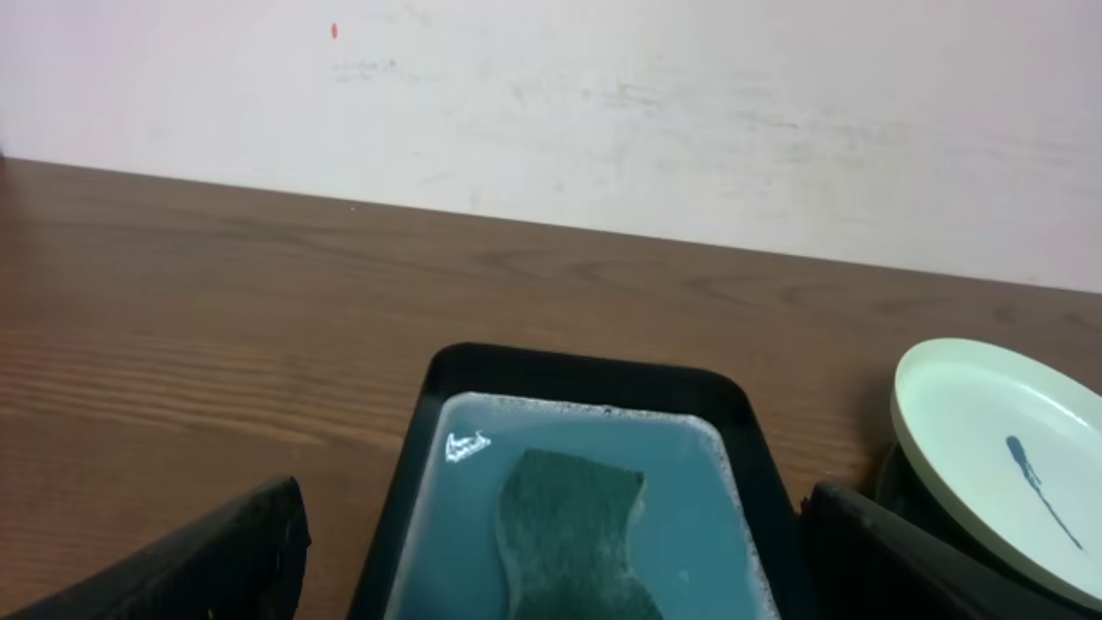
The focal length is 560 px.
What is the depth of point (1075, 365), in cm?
50.8
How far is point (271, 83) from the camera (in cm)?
54.0
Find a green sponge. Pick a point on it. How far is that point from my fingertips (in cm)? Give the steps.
Where the fingertips would meet: at (550, 509), depth ≈ 9.5 cm
Green sponge: at (569, 498), depth ≈ 27.2 cm
Ahead = object depth - fingertip depth = 27.2 - 9.5 = 17.7 cm
Right of the fingertips ≈ 0.7 cm
Down from the fingertips ≈ 5.7 cm
Distance = sqrt(ahead^2 + right^2 + down^2) = sqrt(17.7^2 + 0.7^2 + 5.7^2) = 18.6 cm
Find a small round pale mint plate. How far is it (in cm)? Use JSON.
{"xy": [996, 421], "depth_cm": 36.5}
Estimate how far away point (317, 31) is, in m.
0.516
